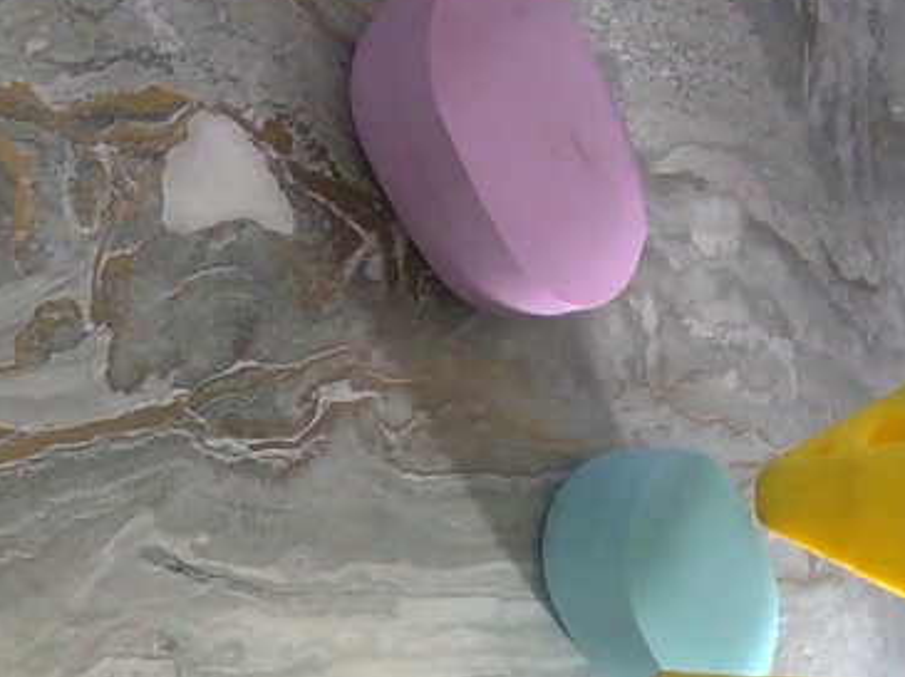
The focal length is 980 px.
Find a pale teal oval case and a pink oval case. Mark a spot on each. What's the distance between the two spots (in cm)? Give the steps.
Pale teal oval case: at (653, 546), depth ≈ 17.6 cm
Pink oval case: at (494, 137), depth ≈ 14.6 cm
Gap across the image ≈ 7.2 cm
Depth gap = 17.6 − 14.6 = 3.0 cm
Straight-line distance = √(gap across the image² + depth gap²) = √(7.2² + 3.0²) = 7.8 cm
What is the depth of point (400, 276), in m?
0.165
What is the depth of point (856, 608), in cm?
28.4
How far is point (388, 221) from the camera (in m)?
0.164
